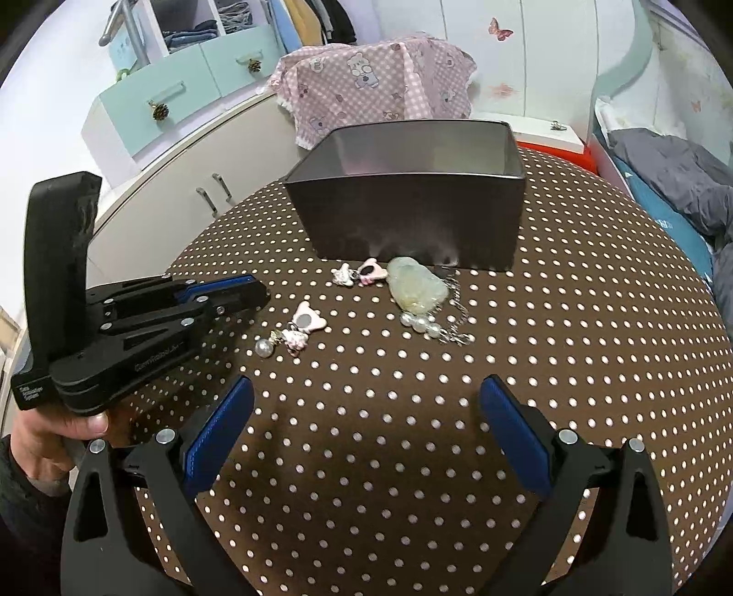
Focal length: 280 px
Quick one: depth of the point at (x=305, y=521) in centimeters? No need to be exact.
10
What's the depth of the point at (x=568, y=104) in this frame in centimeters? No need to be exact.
88
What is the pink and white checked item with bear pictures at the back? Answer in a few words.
A piece of cloth
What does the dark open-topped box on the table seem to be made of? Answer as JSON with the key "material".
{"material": "metal"}
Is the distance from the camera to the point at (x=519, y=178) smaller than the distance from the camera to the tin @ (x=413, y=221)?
yes
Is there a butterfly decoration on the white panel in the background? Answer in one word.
Yes
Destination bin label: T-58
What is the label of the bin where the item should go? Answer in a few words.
T-58
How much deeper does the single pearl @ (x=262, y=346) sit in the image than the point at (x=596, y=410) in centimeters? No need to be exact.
6
